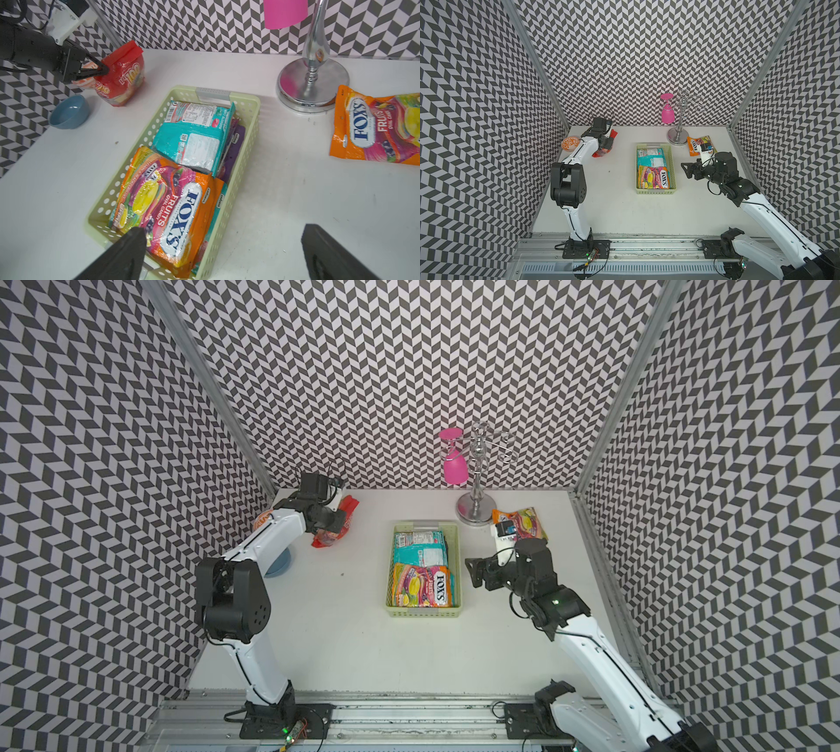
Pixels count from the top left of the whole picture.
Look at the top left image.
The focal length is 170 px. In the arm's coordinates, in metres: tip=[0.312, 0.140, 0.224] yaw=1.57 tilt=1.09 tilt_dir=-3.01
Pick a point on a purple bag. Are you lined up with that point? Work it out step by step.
Purple bag: pixel (237, 142)
Where the gripper would land, going straight down: (249, 251)
Error right in the picture: about -0.004 m
Error up in the picture: about 0.180 m
Picture right, in the arm's axes = (cos(yaw), sin(yaw)) = (cos(1.57), sin(1.57)) = (0.001, 1.000)
Picture up, in the arm's axes = (-sin(yaw), cos(yaw)) = (-1.000, 0.001)
Move = error right * picture right + error up * picture up = -0.004 * (0.001, 1.000) + 0.180 * (-1.000, 0.001) = (-0.180, -0.004) m
Goal = tip + move = (0.312, 0.140) + (-0.180, -0.004) = (0.132, 0.136) m
Length of the move = sqrt((-0.180)^2 + (-0.004)^2) = 0.180 m
Lined up (within 0.02 m)? 0.180 >= 0.02, so no
